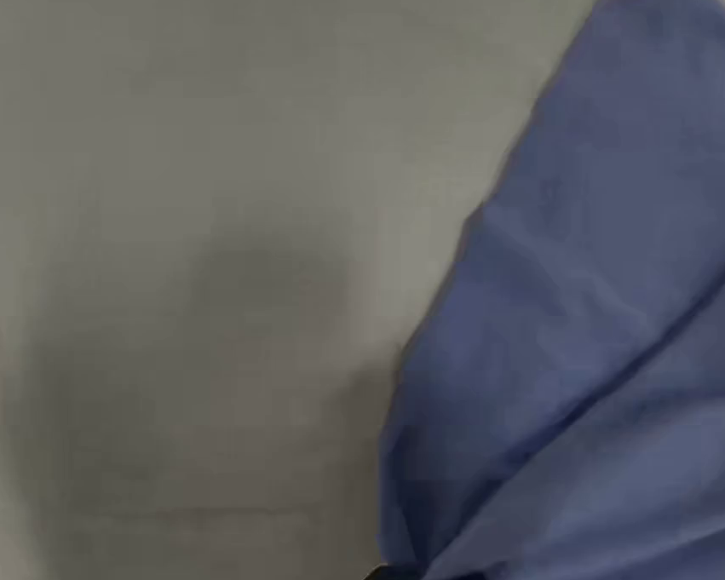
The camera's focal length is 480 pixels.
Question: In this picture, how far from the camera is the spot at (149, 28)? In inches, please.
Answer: 7.6 in.

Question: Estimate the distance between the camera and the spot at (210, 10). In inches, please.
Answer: 7.8 in.

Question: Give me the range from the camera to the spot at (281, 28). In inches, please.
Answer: 7.8 in.

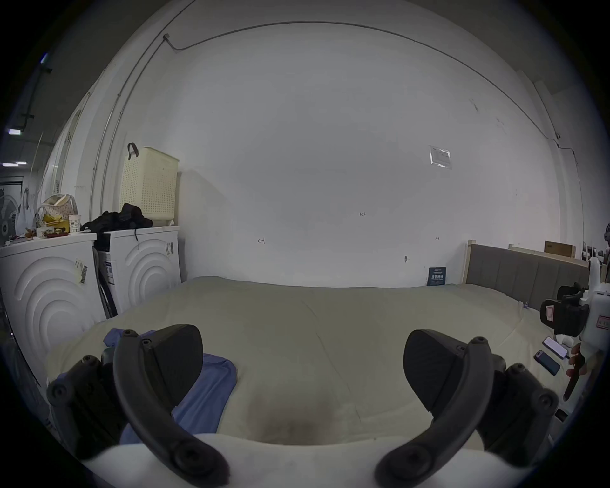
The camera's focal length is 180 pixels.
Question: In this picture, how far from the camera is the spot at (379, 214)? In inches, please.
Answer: 43.2 in.

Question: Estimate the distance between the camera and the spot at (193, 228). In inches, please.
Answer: 45.9 in.

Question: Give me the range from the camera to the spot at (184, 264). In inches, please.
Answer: 47.2 in.

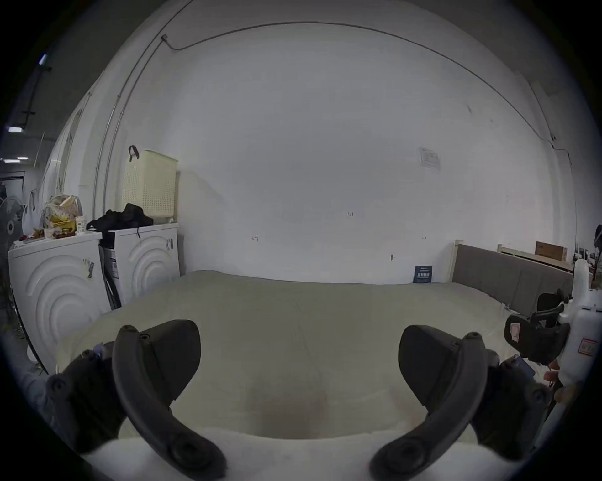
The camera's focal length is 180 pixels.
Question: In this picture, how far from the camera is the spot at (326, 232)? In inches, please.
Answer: 46.3 in.

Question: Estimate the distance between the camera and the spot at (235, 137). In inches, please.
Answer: 44.5 in.

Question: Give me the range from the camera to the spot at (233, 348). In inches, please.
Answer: 18.3 in.

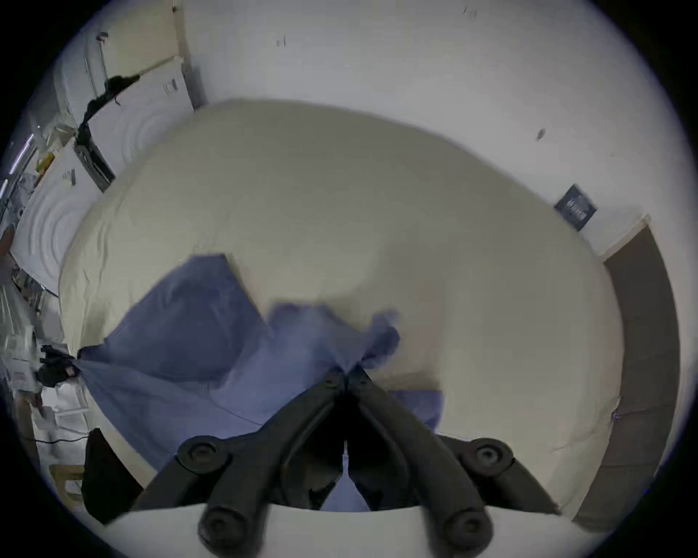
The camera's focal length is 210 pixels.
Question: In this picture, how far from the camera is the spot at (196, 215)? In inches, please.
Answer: 14.6 in.

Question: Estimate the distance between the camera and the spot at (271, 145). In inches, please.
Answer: 20.2 in.

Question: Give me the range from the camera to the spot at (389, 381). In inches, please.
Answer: 10.1 in.

